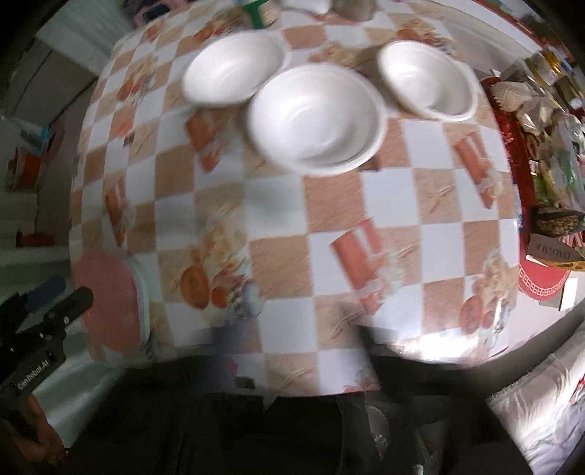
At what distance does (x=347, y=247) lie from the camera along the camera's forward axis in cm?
22.6

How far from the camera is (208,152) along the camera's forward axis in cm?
23.4

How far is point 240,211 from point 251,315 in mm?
114

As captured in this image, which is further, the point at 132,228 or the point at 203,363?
the point at 132,228

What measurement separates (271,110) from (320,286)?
0.189 meters

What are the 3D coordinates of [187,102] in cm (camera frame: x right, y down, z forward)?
(-14.6, -20.0, 23.4)

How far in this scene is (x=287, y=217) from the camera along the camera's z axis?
230 mm

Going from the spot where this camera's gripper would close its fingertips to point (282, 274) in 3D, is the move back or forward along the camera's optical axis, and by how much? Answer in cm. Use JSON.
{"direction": "forward", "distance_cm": 10.4}

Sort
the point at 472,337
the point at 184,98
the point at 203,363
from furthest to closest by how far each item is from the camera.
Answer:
1. the point at 184,98
2. the point at 472,337
3. the point at 203,363

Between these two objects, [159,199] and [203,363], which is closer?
[203,363]

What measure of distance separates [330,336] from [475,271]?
0.195 meters

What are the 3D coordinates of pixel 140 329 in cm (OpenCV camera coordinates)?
(-18.9, 9.7, 21.6)

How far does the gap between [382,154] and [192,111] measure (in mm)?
244

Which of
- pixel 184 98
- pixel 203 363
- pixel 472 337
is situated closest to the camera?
pixel 203 363

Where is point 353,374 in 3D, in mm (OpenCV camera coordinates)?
(69, 147, 230)

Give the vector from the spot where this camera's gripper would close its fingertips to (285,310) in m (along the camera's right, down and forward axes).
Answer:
(-0.011, 0.028, 0.105)

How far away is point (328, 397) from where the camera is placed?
0.234 metres

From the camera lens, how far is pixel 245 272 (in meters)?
0.236

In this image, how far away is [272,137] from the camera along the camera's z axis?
0.655 ft

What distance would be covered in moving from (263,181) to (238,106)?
4.21 inches

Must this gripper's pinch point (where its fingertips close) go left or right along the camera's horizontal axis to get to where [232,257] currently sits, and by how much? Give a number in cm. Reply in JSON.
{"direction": "left", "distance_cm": 6.8}

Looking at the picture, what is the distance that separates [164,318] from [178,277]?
63mm

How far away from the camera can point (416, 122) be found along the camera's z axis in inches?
8.30

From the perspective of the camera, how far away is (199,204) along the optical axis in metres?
0.237

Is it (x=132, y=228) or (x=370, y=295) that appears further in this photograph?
(x=132, y=228)

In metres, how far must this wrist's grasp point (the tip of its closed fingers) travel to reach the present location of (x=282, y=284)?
0.105

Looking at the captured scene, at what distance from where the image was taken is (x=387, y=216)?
0.725 ft
